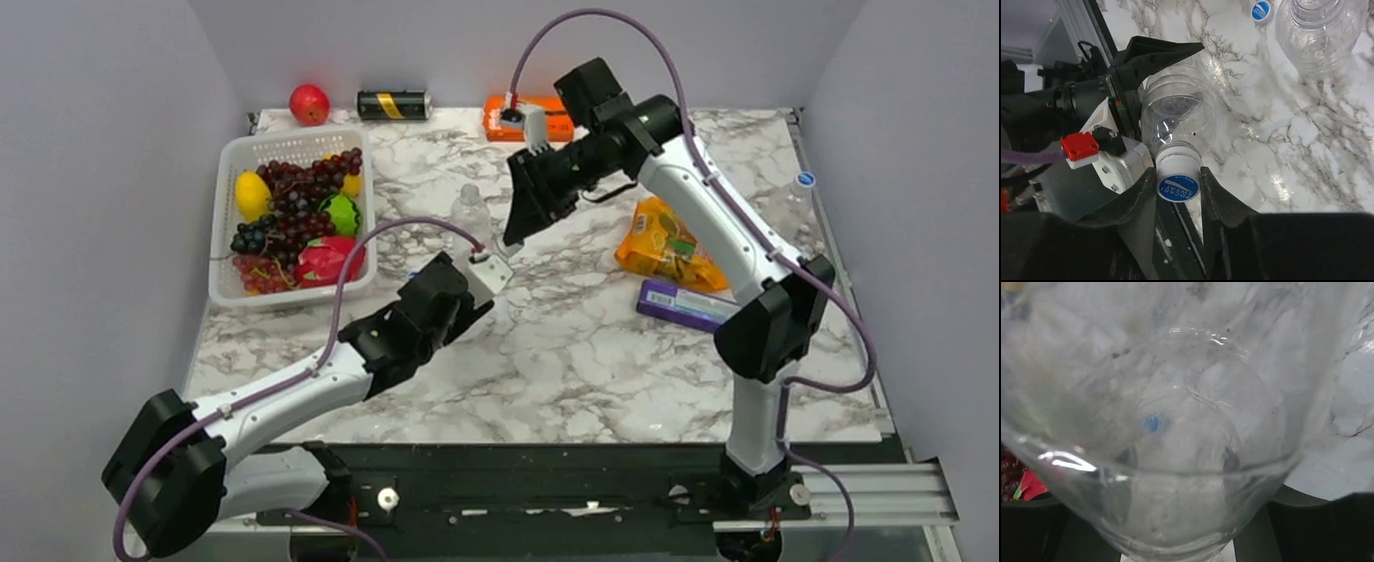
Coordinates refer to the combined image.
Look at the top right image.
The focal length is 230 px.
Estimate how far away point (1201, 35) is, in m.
0.40
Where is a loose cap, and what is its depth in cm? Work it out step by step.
Location: (1260, 9)
Edges: (1251, 12), (1272, 12)
Apparent span = 1272 - 1251 = 21 px
Physical span ≈ 3.0 cm
Depth = focal length · physical span / apparent span = 230 · 3.0 / 21 = 32.9 cm
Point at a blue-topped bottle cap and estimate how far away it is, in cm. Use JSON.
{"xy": [1179, 188], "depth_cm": 14.0}
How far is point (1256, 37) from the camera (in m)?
0.35
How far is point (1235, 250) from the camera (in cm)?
4.4
